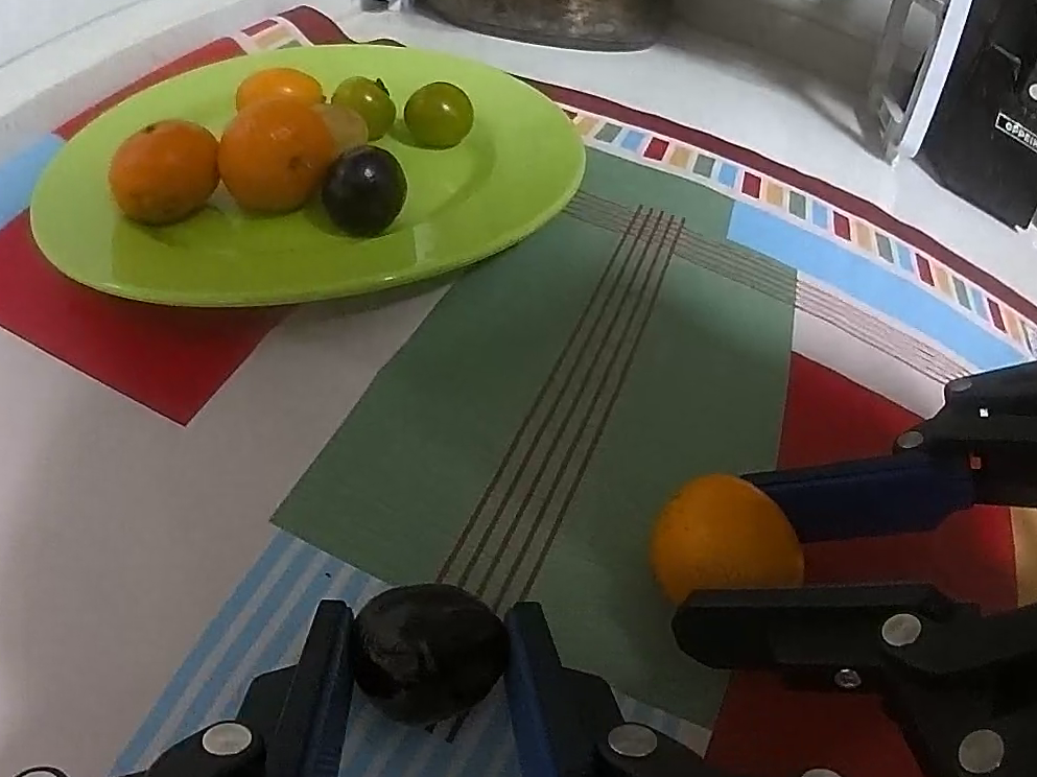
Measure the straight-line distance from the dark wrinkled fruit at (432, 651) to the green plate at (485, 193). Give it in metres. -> 0.166 m.
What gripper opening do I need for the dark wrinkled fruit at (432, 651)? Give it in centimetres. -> 2.7 cm.
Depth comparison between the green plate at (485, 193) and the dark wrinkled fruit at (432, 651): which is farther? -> The green plate.
